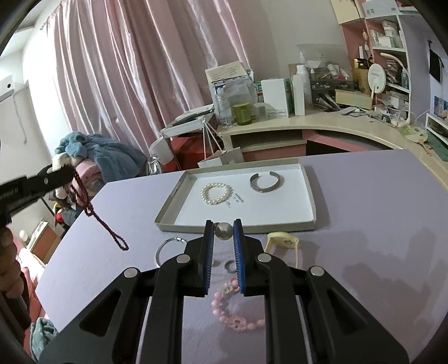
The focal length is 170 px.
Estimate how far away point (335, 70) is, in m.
0.703
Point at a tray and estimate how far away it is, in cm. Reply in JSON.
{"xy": [306, 196], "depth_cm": 30.7}
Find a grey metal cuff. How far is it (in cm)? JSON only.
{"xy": [265, 182], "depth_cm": 37.4}
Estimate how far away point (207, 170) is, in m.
0.447
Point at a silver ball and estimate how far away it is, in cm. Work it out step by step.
Position in the image: (223, 231)
Opposite edges: (223, 222), (224, 240)
Apparent size = √((224 − 223)² + (240 − 222)²) = 18 px
Physical size ≈ 1.3 cm
Distance = focal length × physical size / apparent size = 170 × 1.3 / 18 = 12.3 cm
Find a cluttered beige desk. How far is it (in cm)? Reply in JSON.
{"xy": [321, 125], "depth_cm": 60.2}
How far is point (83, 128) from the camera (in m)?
1.137
